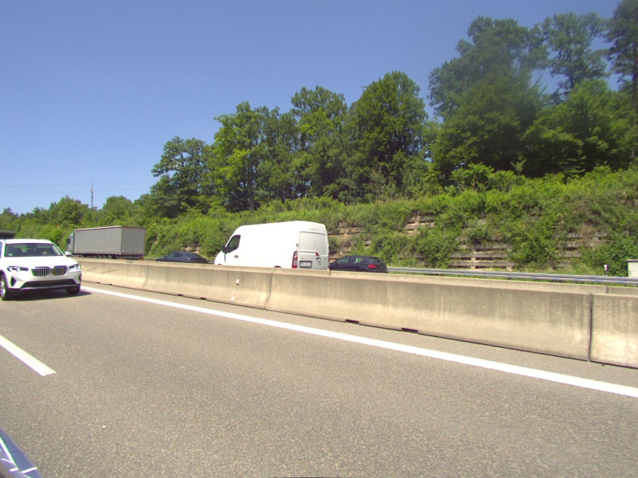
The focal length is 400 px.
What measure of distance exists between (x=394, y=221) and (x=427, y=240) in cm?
418

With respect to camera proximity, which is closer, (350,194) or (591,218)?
(591,218)

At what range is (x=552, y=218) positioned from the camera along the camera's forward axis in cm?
2587

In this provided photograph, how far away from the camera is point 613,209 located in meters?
23.9

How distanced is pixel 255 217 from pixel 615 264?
3458cm

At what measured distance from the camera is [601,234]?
2406cm

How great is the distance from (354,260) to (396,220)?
21.1 meters

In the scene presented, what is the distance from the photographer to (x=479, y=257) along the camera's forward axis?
2843 centimetres

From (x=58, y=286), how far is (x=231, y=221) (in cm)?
3659

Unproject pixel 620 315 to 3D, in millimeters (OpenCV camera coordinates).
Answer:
(3633, 895, 4862)

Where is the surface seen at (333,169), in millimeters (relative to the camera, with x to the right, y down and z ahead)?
(2154, -9819, 57449)

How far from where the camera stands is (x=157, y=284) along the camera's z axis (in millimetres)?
12247

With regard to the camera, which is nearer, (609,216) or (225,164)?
(609,216)

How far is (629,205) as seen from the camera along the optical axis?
23.7 metres

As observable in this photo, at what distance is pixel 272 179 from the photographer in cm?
6259

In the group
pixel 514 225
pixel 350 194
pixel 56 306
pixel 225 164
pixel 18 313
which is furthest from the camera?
pixel 225 164

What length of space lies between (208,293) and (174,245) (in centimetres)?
4844

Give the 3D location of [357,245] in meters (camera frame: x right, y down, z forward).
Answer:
(1.30, 0.22, 13.58)

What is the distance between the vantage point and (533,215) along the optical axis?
27.1 m

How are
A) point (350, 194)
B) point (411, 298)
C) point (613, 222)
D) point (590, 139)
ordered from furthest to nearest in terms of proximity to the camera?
point (350, 194)
point (590, 139)
point (613, 222)
point (411, 298)

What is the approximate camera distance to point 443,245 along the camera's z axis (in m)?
29.9

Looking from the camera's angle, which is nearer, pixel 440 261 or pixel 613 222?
pixel 613 222

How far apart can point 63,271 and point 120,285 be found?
69.9 inches
